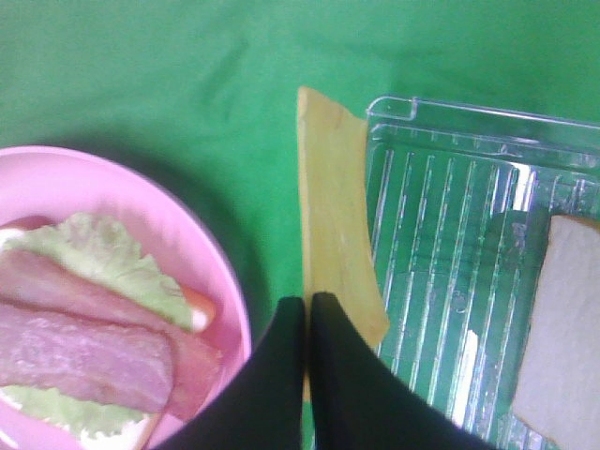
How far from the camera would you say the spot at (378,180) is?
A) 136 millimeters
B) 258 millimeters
B
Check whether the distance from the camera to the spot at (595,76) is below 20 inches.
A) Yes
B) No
A
